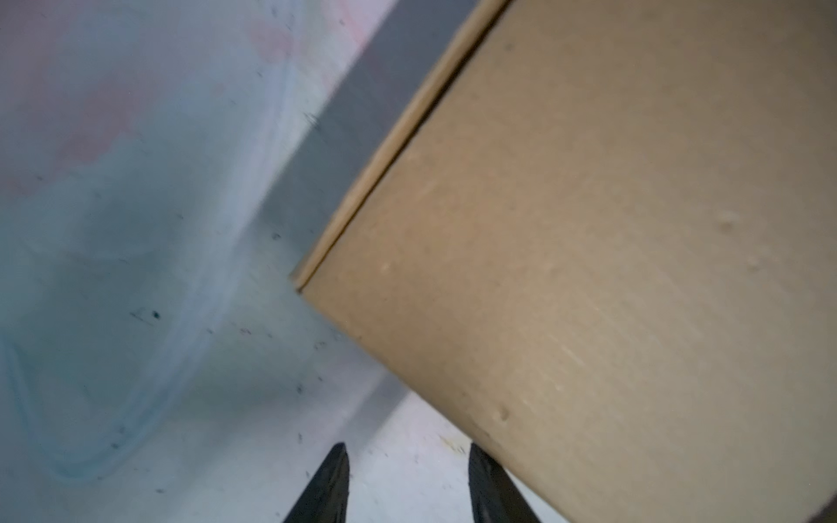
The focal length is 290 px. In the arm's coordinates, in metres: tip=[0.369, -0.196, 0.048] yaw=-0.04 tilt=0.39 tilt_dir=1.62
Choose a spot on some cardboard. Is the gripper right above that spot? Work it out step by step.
Cardboard: pixel (580, 264)
Spot straight below the gripper: (407, 398)
Gap right in the picture ≈ 0.044 m
Gap up in the picture ≈ 0.057 m
Picture right, in the arm's axes = (cos(yaw), sin(yaw)) = (cos(-0.04), sin(-0.04)) = (0.999, -0.040)
Picture up, in the arm's axes = (-sin(yaw), cos(yaw)) = (0.040, 0.999)
Move = gap right · picture right + gap up · picture up = 0.044 · (0.999, -0.040) + 0.057 · (0.040, 0.999) = (0.046, 0.055) m
Goal = tip + move = (0.369, -0.196) + (0.046, 0.055) = (0.415, -0.141) m
Distance to move = √(0.046² + 0.055²) = 0.072 m
Lined up (within 0.02 m)? 0.072 ≥ 0.02, so no
